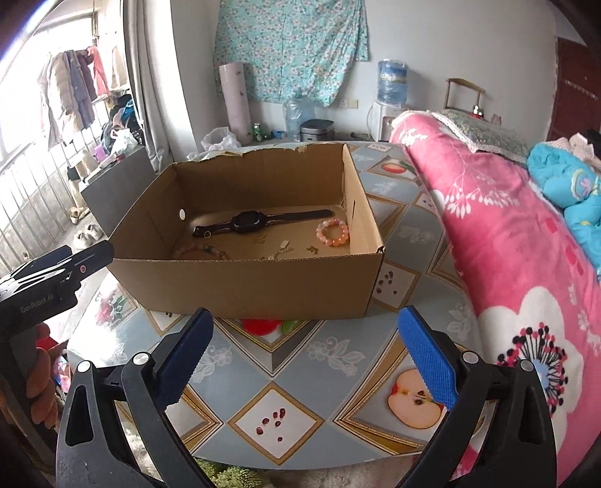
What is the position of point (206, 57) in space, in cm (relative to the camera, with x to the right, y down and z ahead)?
(-84.3, -164.2, 138.1)

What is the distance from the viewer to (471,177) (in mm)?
390

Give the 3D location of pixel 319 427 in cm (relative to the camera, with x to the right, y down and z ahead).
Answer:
(1.4, 16.7, 16.8)

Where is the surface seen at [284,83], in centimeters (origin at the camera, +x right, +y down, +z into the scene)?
(-17.3, -142.2, 167.2)

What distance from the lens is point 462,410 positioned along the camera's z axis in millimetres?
40

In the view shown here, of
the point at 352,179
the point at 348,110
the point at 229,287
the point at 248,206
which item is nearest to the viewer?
the point at 229,287

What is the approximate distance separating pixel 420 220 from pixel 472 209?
116 millimetres

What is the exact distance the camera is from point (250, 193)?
14.98 inches

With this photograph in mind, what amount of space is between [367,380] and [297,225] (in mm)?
244

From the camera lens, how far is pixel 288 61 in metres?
1.512

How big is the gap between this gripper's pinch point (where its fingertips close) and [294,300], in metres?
0.088

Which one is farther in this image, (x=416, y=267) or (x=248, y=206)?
(x=248, y=206)

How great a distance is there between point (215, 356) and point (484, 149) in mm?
804

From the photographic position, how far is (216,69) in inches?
61.21

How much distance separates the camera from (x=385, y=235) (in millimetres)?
331

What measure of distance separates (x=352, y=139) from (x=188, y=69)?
59.08 inches

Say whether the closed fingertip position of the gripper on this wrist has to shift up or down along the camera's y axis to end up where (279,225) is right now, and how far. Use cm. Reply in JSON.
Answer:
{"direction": "up", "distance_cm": 6.9}

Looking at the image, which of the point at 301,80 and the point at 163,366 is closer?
the point at 163,366

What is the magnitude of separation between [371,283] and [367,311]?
7.2 centimetres

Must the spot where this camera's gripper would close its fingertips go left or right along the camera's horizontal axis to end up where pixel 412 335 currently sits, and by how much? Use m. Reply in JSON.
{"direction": "right", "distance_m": 0.047}

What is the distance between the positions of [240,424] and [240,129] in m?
2.081

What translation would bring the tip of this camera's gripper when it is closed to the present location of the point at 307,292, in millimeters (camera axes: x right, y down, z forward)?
(2, 5, 77)

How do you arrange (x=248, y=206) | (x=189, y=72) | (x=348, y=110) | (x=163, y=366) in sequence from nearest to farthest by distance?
(x=163, y=366), (x=248, y=206), (x=189, y=72), (x=348, y=110)

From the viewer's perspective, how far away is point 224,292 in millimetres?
212

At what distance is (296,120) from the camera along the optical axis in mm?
1742

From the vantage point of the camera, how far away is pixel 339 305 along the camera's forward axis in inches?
8.74

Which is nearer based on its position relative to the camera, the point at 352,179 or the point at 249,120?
the point at 352,179
